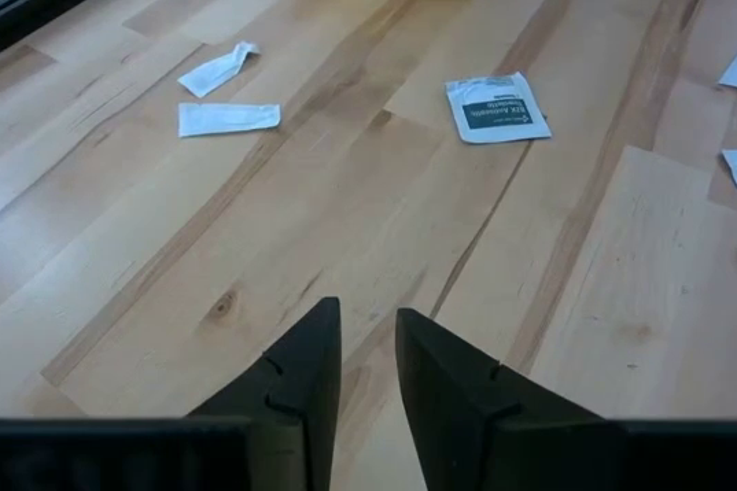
**Question:** Please estimate the fingertips' distance from the white packet seen at column 498, row 115.
**Answer:** Measured from the fingertips, the white packet seen at column 498, row 115 is 20.0 cm away.

